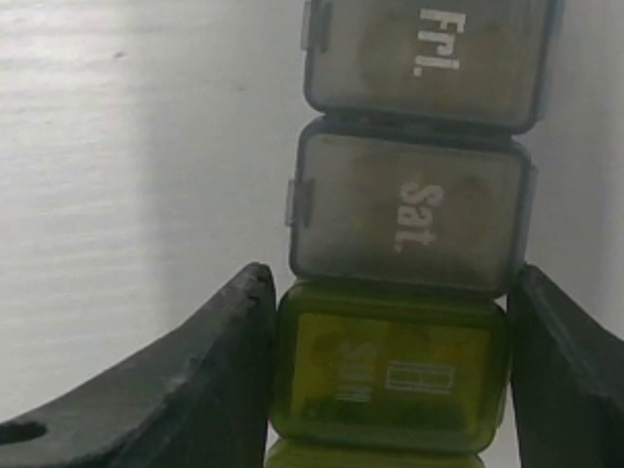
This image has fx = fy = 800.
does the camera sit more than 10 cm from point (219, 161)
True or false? true
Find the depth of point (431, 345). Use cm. about 13.5 cm
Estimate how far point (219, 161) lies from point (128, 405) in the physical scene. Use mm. about 85 mm
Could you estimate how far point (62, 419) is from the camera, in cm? about 8.2 cm
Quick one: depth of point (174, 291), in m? about 0.175 m
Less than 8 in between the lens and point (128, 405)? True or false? true
